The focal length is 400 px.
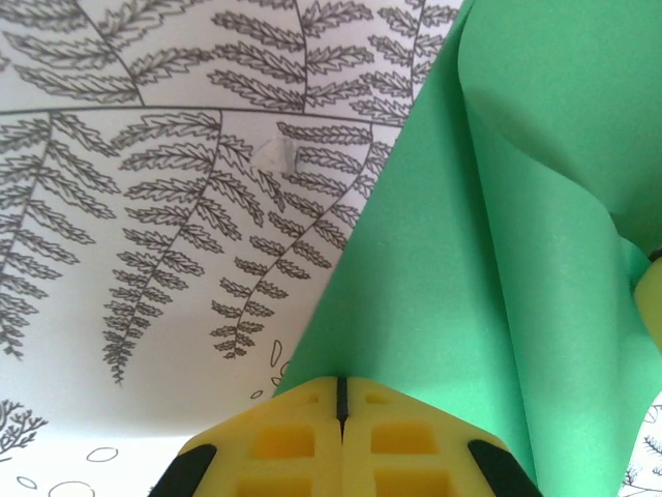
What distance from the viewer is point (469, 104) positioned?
70 mm

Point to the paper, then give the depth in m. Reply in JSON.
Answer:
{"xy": [465, 259], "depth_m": 0.083}

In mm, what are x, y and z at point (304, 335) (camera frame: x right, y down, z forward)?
(-6, 18, 85)

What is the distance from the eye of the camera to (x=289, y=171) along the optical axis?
0.07 m

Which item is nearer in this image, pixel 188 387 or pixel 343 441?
pixel 343 441

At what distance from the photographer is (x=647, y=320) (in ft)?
0.28

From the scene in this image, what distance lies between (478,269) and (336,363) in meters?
0.04

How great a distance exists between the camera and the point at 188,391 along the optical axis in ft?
0.28

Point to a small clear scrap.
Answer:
(274,155)

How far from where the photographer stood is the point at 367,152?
7.2cm

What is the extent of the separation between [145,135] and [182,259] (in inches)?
0.87

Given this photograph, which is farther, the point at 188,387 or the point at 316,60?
the point at 188,387

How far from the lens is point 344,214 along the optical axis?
7.6 cm

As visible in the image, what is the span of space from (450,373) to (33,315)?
8.6cm

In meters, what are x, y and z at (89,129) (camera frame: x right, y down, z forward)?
(-0.037, -0.018, 0.061)

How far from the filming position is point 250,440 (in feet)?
0.22

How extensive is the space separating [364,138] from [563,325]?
5.3 cm

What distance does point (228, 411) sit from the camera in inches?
3.55
